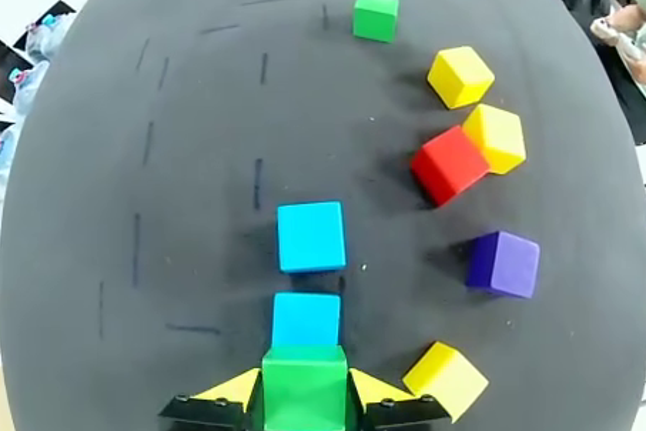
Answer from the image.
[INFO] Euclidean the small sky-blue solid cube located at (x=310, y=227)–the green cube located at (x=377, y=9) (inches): 6
